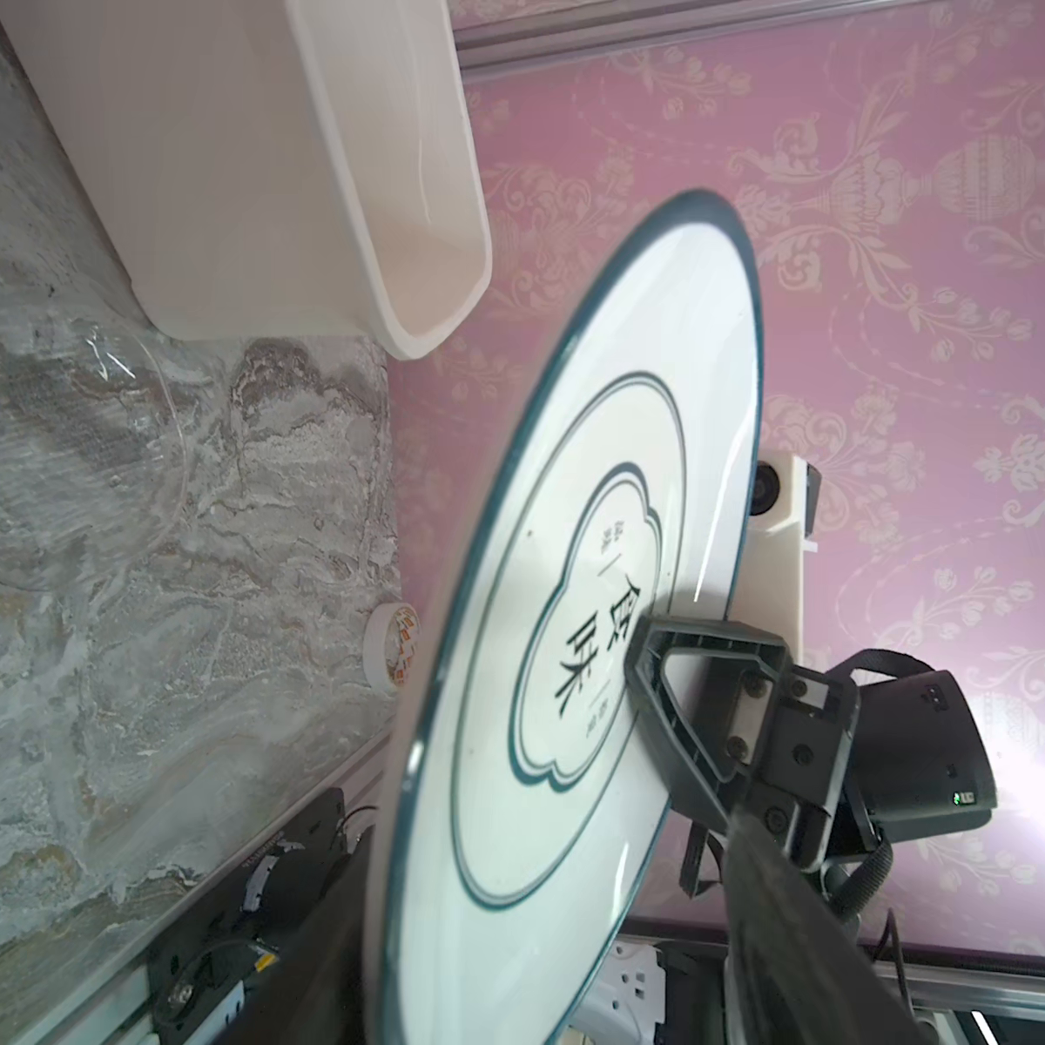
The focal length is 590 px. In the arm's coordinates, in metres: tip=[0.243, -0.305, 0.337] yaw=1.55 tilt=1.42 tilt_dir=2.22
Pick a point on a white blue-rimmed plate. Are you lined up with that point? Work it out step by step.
White blue-rimmed plate: at (522, 803)
Going straight down, the gripper lands at: (499, 847)
Offset right in the image ≈ 0.010 m
Offset up in the image ≈ 0.004 m
Image right, in the arm's axes = (cos(yaw), sin(yaw)) = (cos(1.55), sin(1.55)) = (0.021, 1.000)
Image up, in the arm's axes = (-sin(yaw), cos(yaw)) = (-1.000, 0.021)
Move = offset right * image right + offset up * image up = 0.010 * (0.021, 1.000) + 0.004 * (-1.000, 0.021) = (-0.004, 0.010) m
New position = tip + move = (0.243, -0.305) + (-0.004, 0.010) = (0.239, -0.295) m
Distance to move = sqrt((-0.004)^2 + 0.010^2) = 0.011 m
Lined up (within 0.02 m)? 0.011 < 0.02, so yes
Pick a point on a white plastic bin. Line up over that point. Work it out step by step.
White plastic bin: at (266, 136)
Going straight down, the gripper lands at: (499, 847)
Offset right in the image ≈ 0.126 m (as if seen from straight overhead; perspective puts the point's pixel left of the landing spot)
Offset up in the image ≈ 0.269 m
Image right, in the arm's axes = (cos(yaw), sin(yaw)) = (cos(1.55), sin(1.55)) = (0.021, 1.000)
Image up, in the arm's axes = (-sin(yaw), cos(yaw)) = (-1.000, 0.021)
Move = offset right * image right + offset up * image up = 0.126 * (0.021, 1.000) + 0.269 * (-1.000, 0.021) = (-0.266, 0.132) m
New position = tip + move = (0.243, -0.305) + (-0.266, 0.132) = (-0.023, -0.173) m
Distance to move = sqrt((-0.266)^2 + 0.132^2) = 0.297 m
Lined up before moving (within 0.02 m)? 0.297 >= 0.02, so no
